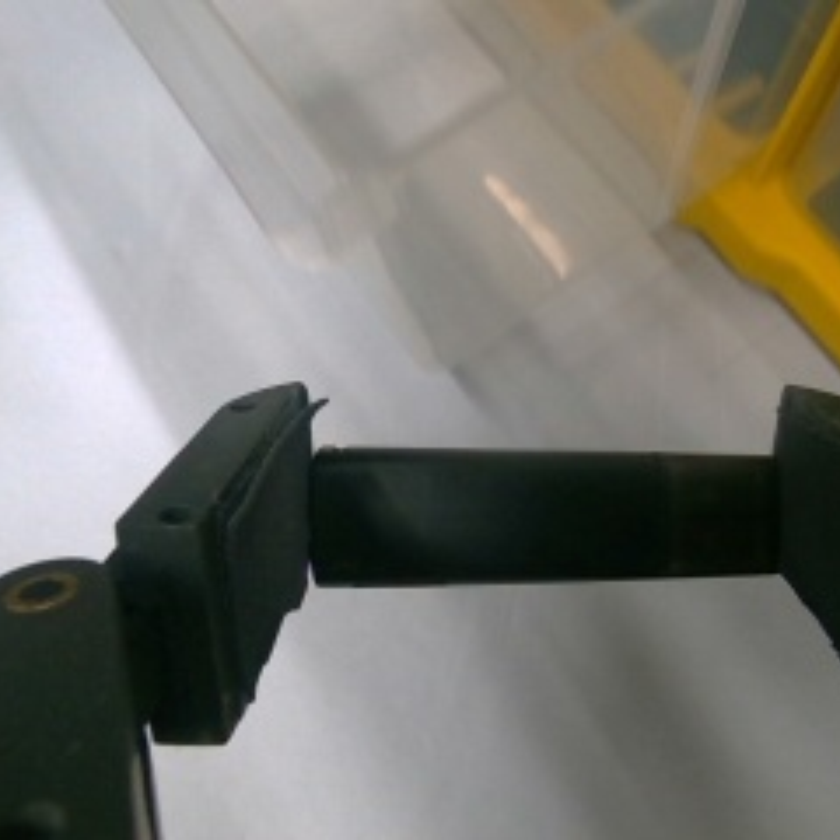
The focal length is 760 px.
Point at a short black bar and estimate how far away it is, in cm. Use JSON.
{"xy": [435, 516], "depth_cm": 9.1}
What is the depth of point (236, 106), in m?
0.105
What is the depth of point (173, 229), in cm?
21.4
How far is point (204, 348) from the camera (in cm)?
20.3
